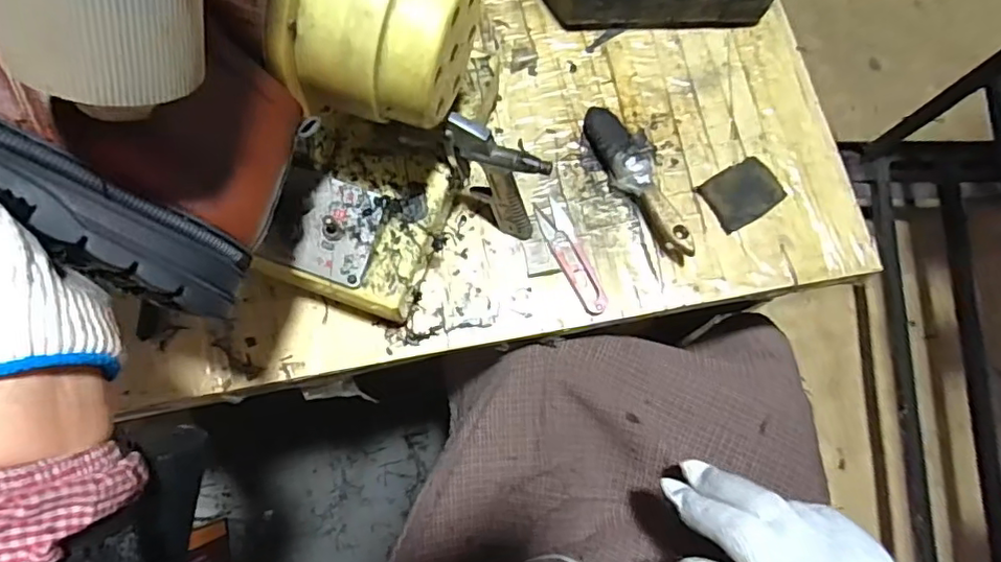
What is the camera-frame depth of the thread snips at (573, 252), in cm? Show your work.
Edge pixels: (542, 204), (598, 316)
True size parallel to the image plane ≈ 10.0 cm
Size in pixels = √((598 - 542)² + (316 - 204)²) = 125 px
Focal length ≈ 600 px
Distance from the camera = focal length · true size / size in pixels = 600 · 10.0 / 125 = 48.0 cm
